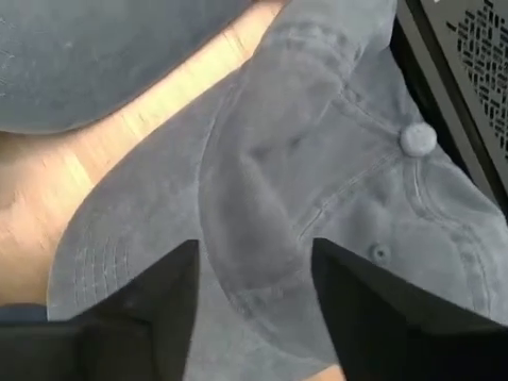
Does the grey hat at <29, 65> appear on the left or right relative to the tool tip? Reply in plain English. The grey hat at <29, 65> lies to the gripper's left.
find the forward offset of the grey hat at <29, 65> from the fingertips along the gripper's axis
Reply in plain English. The approach-axis offset between the TCP and the grey hat at <29, 65> is 5.0 cm.
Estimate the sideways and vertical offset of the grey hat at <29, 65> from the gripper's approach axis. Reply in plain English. Aligning the claw with the grey hat at <29, 65> in the gripper's frame takes 8.8 cm left and 5.5 cm up.
